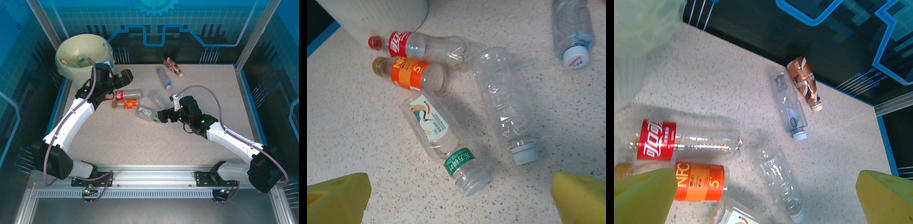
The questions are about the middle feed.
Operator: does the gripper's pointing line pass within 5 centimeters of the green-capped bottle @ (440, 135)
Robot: No
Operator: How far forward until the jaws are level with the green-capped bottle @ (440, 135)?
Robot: Estimated 13.0 centimeters.
